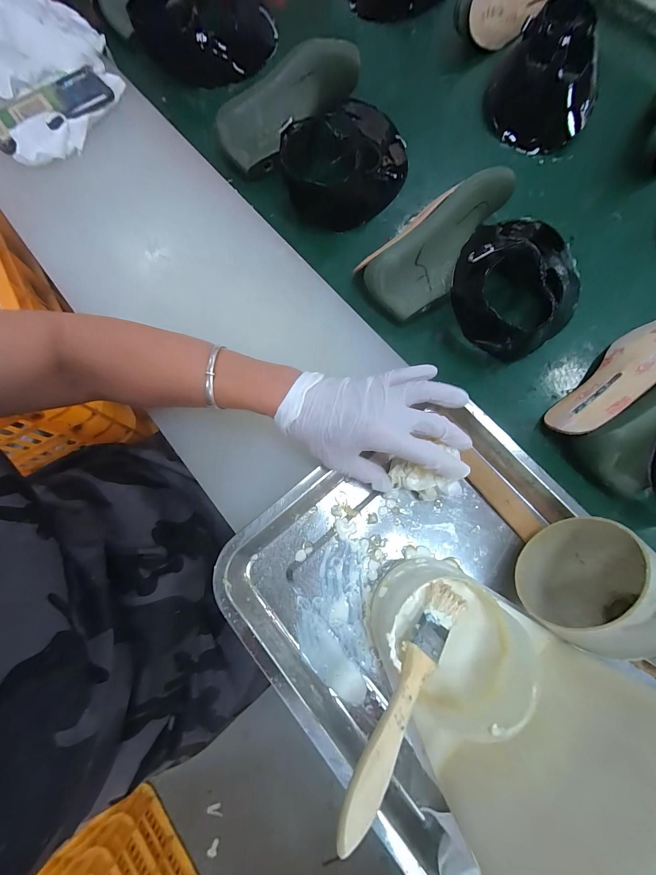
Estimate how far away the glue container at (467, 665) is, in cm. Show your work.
Edges: (381, 577), (527, 723)
Real size parallel to the image plane ≈ 15.8 cm
Size in pixels = √((527 - 381)² + (723 - 577)²) = 206 px
Focal length ≈ 310 px
Distance from the camera = focal length · real size / size in pixels = 310 · 15.8 / 206 = 23.8 cm
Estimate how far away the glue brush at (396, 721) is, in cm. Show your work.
Edges: (447, 586), (337, 856)
Real size parallel to the image plane ≈ 18.3 cm
Size in pixels = √((447 - 337)² + (856 - 586)²) = 292 px
Distance from the camera = focal length · real size / size in pixels = 310 · 18.3 / 292 = 19.4 cm
